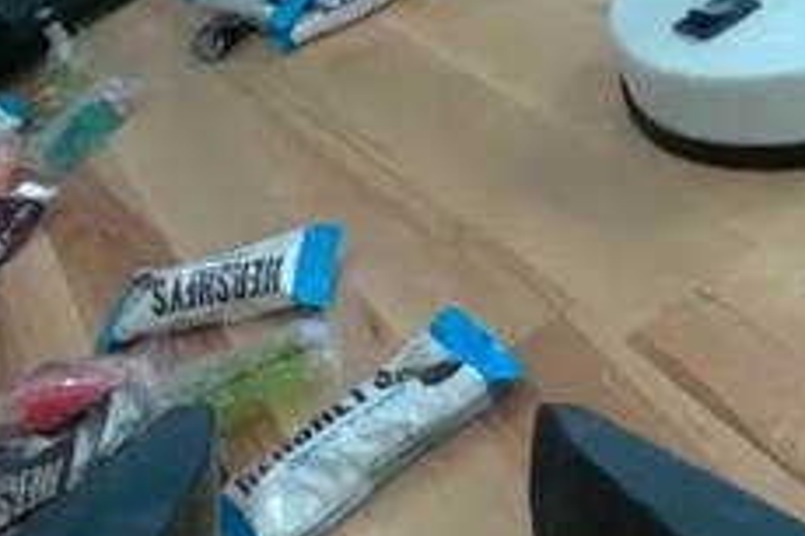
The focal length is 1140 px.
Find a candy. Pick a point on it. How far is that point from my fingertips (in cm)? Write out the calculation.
Where the fingertips would meet: at (389, 452), depth: about 10.9 cm
Candy: at (288, 499), depth: about 29.1 cm
Forward = object depth - fingertip depth = 29.1 - 10.9 = 18.2 cm
Right of the fingertips: about -0.8 cm
Down from the fingertips: about 4.3 cm
Total distance = sqrt(forward^2 + right^2 + down^2) = sqrt(18.2^2 + (-0.8)^2 + 4.3^2) = 18.7 cm
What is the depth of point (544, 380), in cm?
30.3
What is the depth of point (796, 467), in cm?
24.8
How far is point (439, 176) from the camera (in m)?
0.40
